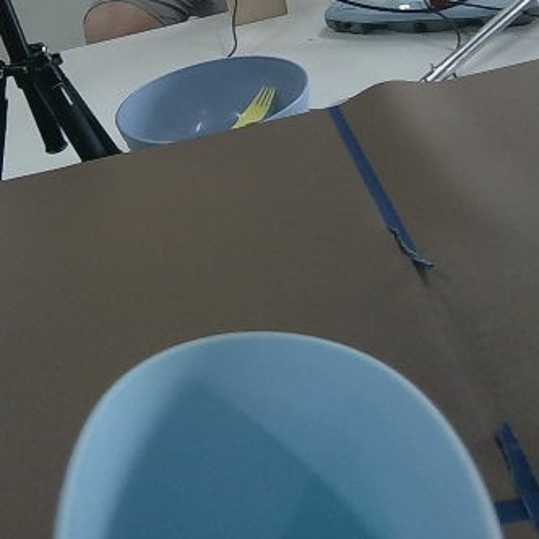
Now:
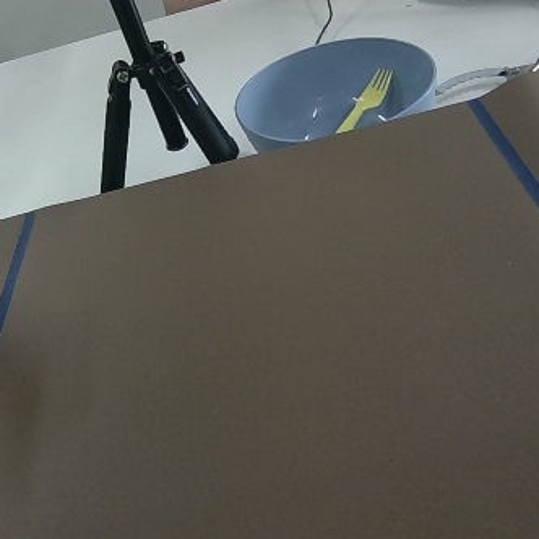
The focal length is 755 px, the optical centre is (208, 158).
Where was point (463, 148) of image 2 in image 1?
[315, 147]
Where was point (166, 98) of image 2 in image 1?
[41, 97]
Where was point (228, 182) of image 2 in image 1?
[91, 177]
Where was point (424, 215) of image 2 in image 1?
[266, 204]
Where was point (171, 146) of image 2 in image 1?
[49, 149]
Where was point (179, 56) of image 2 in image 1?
[56, 57]
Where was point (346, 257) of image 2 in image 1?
[186, 241]
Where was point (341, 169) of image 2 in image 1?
[200, 165]
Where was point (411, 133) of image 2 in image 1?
[271, 135]
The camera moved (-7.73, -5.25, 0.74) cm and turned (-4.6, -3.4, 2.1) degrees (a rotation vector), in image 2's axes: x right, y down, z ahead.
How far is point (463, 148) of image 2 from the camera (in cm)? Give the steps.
Match in image 1: (315, 147)
Lens distortion: small
With the camera's turn undone = (315, 147) rotated by (4.6, 3.4, -2.1) degrees = (360, 81)
Disparity in x = 360 - 463 = -103 px
Pixels from centre = 360 - 208 = 152 px
Depth = (focal length * move right - pixels from centre * move ahead) / disparity = (755 * (-7.73) - 152 * 0.74) / (-103) = (-5836.15 - 112.48) / (-103) = -5948.63 / (-103) = 57.8 cm
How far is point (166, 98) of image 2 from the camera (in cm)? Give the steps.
Match in image 1: (41, 97)
Lens distortion: small
With the camera's turn undone = (41, 97) rotated by (4.6, 3.4, -2.1) degrees = (83, 42)
Disparity in x = 83 - 166 = -83 px
Pixels from centre = 83 - 208 = -125 px
Depth = (focal length * move right - pixels from centre * move ahead) / disparity = (755 * (-7.73) - (-125) * 0.74) / (-83) = (-5836.15 - (-92.5)) / (-83) = -5743.65 / (-83) = 69.2 cm
